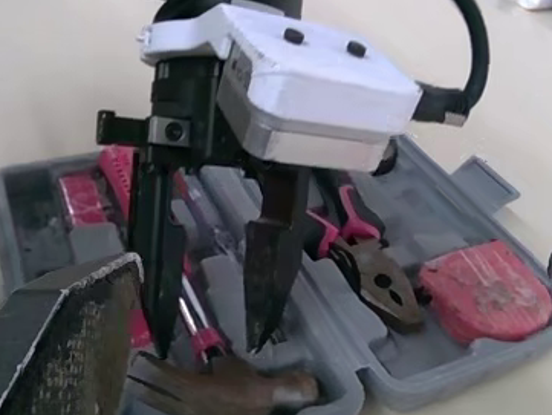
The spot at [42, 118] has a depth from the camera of 15.7 inches.
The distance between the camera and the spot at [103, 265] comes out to 3.5 inches.
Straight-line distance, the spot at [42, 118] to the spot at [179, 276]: 8.6 inches.
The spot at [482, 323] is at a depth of 10.5 inches.
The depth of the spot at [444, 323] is 10.8 inches.
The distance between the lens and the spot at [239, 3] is 7.8 inches.
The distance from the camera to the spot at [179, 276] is 9.3 inches.
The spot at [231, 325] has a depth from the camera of 10.1 inches.
